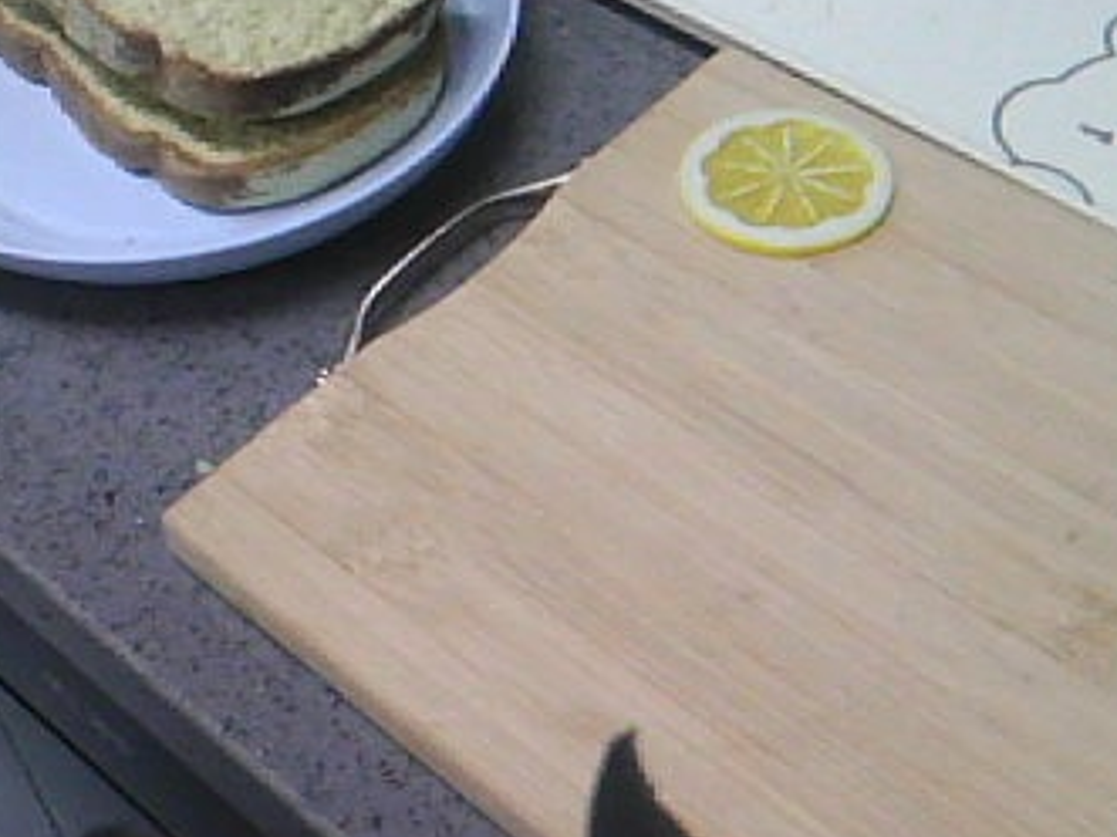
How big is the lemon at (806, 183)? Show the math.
Physical size ≈ 5.8 cm
Opposite edges: (679, 183), (892, 183)
Size in pixels = 892 − 679 = 213 px
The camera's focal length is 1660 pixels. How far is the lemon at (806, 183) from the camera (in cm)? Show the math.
Distance from the camera = focal length × physical size ÷ size in pixels = 1660 × 5.8 ÷ 213 = 45.2 cm
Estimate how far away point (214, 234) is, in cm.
49.4
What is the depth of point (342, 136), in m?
0.489
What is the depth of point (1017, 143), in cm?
49.2
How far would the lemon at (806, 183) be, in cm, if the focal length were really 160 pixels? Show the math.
Distance from the camera = focal length × physical size ÷ size in pixels = 160 × 5.8 ÷ 213 = 4.4 cm
